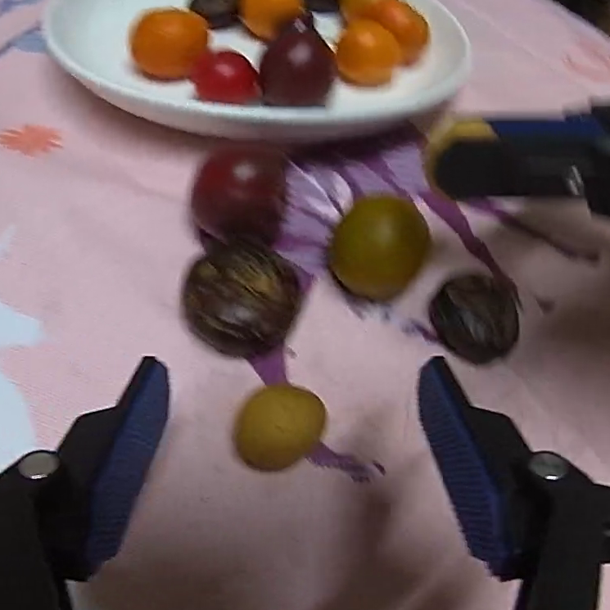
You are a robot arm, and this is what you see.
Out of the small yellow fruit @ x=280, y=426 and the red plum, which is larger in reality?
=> The red plum
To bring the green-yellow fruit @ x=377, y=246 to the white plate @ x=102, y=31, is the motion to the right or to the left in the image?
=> Left
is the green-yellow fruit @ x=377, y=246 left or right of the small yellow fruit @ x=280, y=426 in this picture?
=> Right
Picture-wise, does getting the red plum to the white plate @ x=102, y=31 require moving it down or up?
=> Up
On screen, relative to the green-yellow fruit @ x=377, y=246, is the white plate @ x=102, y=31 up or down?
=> Up
